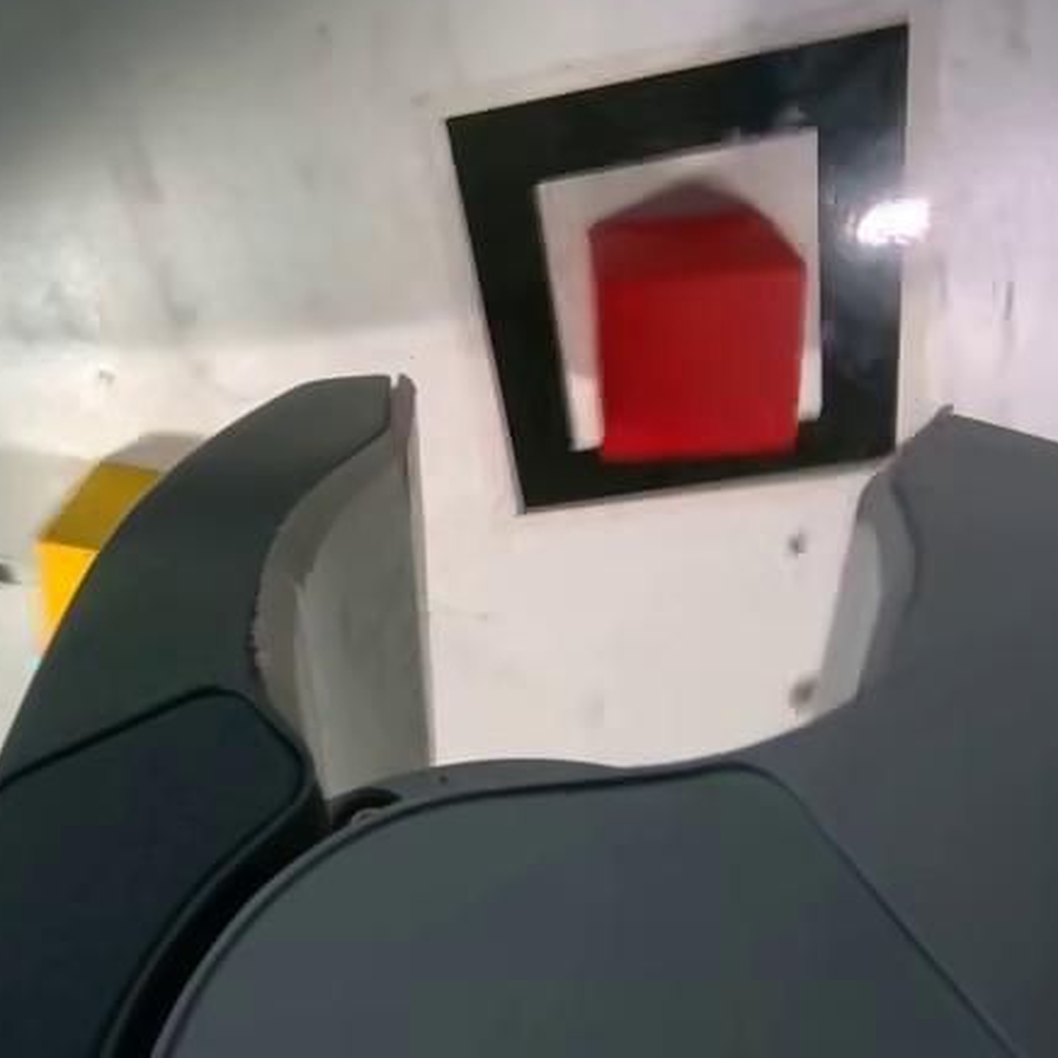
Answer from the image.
Q: For a two-finger grasp, how wide is the red cube? Roughly is fine.
A: 4 centimeters
Q: distance camera the red cube
Roughly is fine.
A: 18 centimeters
